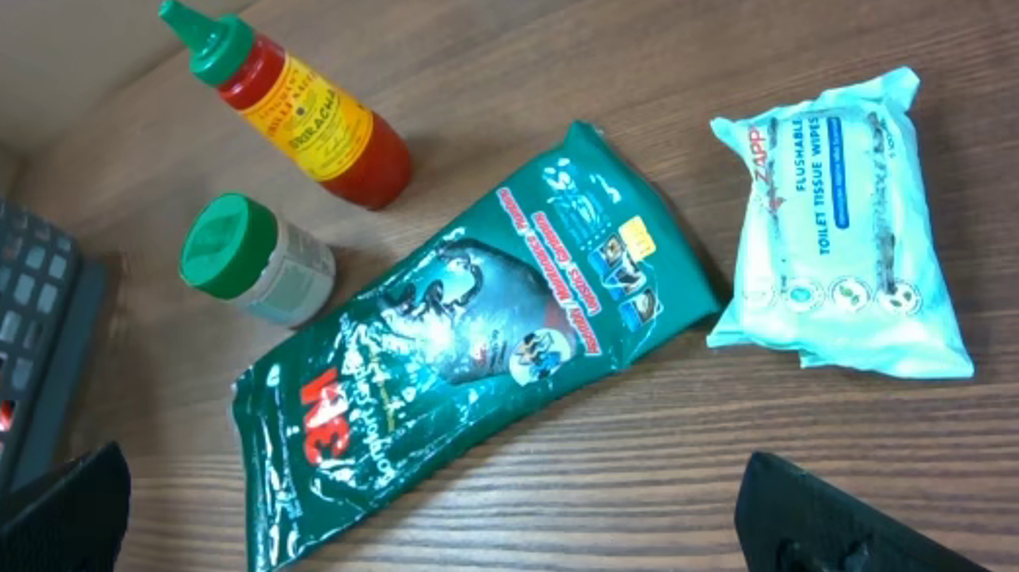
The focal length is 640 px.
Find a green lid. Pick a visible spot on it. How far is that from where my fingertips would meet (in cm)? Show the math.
Where the fingertips would meet: at (431, 483), depth ≈ 9.5 cm
Green lid: at (233, 235), depth ≈ 38.2 cm
Forward = object depth - fingertip depth = 38.2 - 9.5 = 28.7 cm
Right of the fingertips ≈ -12.0 cm
Down from the fingertips ≈ -4.4 cm
Straight-line distance = √(forward² + right² + down²) = √(28.7² + (-12.0)² + (-4.4)²) = 31.4 cm
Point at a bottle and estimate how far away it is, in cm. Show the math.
Location: (342, 143)
Edge pixels: (163, 5), (400, 189)
Apparent size = √((400 - 163)² + (189 - 5)²) = 300 px
Physical size ≈ 17.8 cm
Depth = focal length · physical size / apparent size = 640 · 17.8 / 300 = 38.0 cm
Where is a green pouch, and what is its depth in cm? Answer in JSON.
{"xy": [553, 284], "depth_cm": 32.1}
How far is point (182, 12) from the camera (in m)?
0.329
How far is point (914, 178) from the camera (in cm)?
23.6
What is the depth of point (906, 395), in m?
0.231
